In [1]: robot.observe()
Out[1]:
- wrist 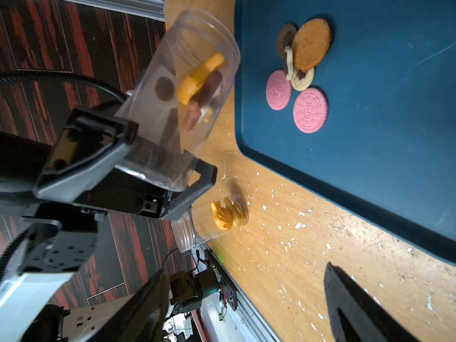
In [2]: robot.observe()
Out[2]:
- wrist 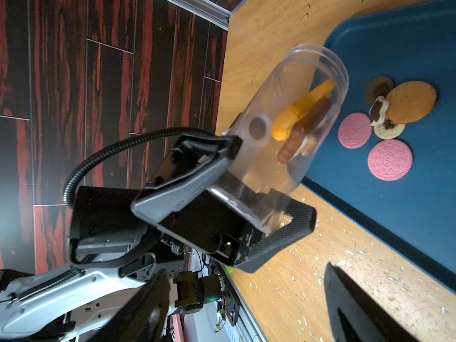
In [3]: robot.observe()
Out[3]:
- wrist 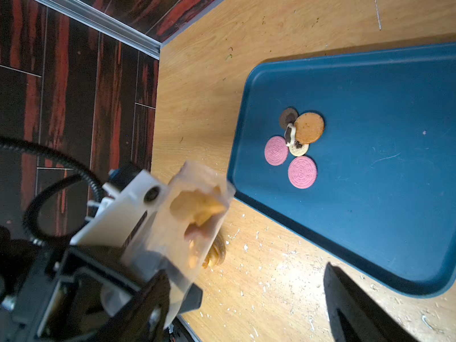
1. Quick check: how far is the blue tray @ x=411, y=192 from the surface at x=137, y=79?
797 millimetres
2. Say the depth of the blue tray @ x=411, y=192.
175 millimetres
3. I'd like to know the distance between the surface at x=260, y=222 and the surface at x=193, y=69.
393 millimetres
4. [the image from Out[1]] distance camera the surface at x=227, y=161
404 millimetres
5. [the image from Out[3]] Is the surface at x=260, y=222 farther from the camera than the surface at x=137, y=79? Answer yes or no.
no
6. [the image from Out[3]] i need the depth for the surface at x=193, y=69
496 millimetres
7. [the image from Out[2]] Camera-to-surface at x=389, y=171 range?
195 millimetres
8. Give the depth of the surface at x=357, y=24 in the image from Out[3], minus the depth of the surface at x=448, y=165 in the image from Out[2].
61 millimetres
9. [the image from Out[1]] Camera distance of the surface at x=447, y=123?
108 millimetres
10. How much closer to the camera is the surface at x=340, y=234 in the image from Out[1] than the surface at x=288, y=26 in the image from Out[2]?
170 millimetres
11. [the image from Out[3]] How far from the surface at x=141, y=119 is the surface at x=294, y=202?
651 millimetres
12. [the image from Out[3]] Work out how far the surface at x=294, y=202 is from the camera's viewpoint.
270 millimetres
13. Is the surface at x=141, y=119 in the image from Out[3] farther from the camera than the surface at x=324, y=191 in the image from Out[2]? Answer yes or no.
yes
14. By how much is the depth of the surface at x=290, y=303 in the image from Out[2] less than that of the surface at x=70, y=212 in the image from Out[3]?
297 millimetres
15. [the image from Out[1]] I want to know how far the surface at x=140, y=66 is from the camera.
678 millimetres
